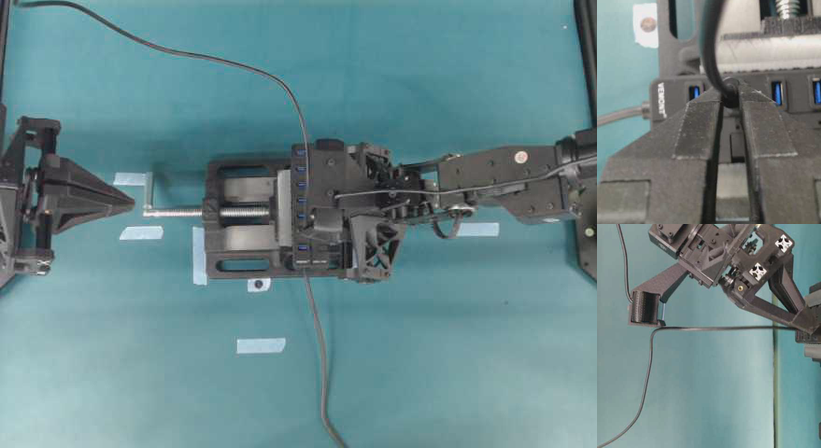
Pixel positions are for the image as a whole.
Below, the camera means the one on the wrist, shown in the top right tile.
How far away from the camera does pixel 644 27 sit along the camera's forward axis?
0.825 feet

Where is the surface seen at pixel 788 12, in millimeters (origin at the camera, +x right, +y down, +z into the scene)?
(44, -55, 201)

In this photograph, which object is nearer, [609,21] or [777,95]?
[777,95]

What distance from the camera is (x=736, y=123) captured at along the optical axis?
0.185 meters

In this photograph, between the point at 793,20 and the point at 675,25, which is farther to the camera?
the point at 675,25

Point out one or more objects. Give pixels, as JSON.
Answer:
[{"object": "USB", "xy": [731, 91]}]

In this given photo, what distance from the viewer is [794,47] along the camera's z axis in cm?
18.8

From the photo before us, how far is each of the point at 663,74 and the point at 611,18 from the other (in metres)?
0.056

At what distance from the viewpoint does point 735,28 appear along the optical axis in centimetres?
21.7

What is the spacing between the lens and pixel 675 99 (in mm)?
188

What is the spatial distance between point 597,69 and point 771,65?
0.125 metres

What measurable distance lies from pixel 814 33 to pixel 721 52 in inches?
1.96

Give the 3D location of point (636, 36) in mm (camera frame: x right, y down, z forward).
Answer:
(-49, -51, 252)

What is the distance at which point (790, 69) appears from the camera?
0.615 ft

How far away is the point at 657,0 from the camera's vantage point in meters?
0.246

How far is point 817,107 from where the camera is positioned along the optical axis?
0.181m

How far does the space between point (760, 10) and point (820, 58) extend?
55 millimetres
